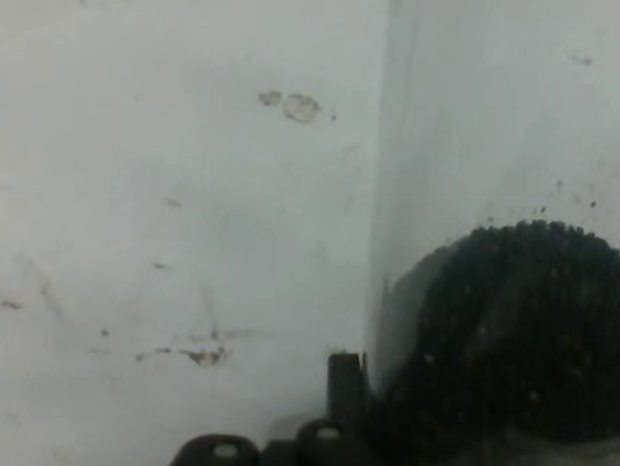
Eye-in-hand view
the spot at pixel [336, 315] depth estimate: 23 cm
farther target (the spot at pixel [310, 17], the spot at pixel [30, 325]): the spot at pixel [310, 17]
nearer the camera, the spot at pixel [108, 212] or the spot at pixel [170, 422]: the spot at pixel [170, 422]
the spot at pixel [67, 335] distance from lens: 22 cm
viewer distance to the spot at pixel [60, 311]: 23 cm
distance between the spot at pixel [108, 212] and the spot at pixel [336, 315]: 7 cm
